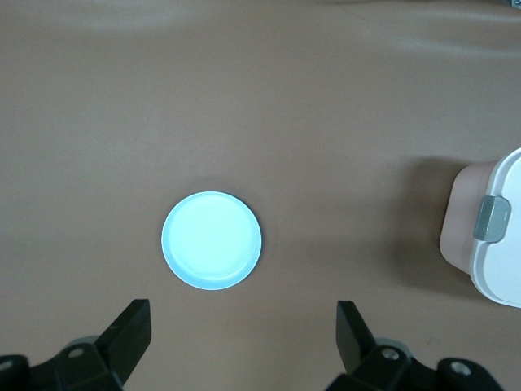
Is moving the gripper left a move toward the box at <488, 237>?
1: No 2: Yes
1

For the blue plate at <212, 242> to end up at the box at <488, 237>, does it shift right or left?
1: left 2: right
2

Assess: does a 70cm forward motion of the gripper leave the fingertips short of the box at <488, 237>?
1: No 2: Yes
1

